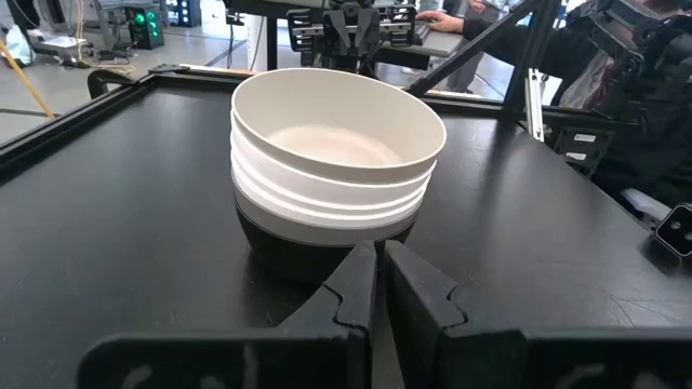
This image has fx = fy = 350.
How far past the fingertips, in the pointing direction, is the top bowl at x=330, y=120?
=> roughly 250 millimetres
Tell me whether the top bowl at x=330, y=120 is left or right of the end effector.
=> left
